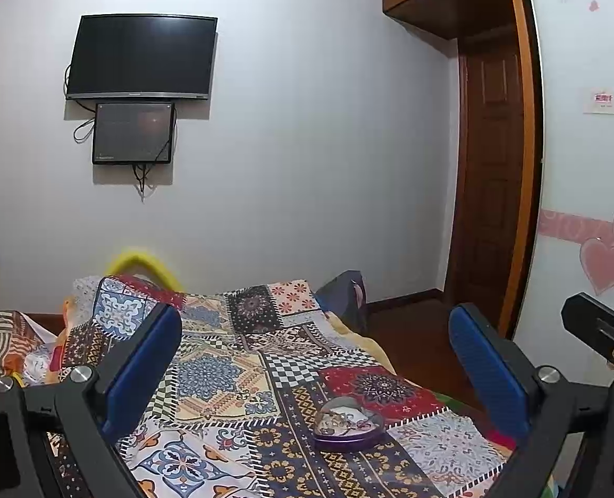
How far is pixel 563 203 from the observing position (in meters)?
0.909

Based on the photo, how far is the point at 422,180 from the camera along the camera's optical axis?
206.6cm

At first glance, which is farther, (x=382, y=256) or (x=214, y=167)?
(x=382, y=256)

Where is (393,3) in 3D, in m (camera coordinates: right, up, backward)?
(0.541, 1.531, -1.540)

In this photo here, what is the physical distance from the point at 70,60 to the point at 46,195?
0.675 m

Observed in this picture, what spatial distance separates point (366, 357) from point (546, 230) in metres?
0.896

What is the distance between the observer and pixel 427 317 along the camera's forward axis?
211.0cm

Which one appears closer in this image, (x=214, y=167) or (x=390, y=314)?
(x=214, y=167)

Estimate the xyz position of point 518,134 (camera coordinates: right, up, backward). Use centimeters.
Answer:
(129.6, 67.0, -156.2)

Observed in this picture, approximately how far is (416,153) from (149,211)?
1666mm

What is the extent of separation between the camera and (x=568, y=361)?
88.4 cm

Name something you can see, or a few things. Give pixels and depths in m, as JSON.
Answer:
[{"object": "patchwork bedspread", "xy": [221, 400], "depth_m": 0.476}, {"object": "purple heart-shaped jewelry box", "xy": [348, 425], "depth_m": 0.413}, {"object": "TV", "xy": [141, 58], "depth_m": 1.151}]

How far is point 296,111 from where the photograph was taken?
1601 mm

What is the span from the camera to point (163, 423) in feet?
1.288

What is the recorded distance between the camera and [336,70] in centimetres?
162.7

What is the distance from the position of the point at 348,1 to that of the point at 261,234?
1519 mm

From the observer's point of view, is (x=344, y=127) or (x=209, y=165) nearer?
(x=209, y=165)

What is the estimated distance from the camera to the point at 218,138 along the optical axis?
1475 mm
